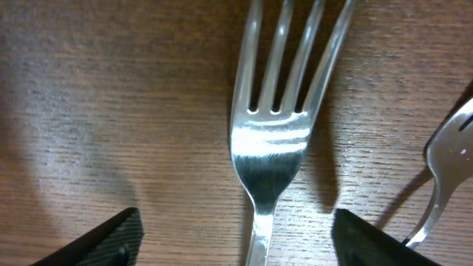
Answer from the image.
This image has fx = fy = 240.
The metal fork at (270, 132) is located four centimetres from the end effector's fingertips.
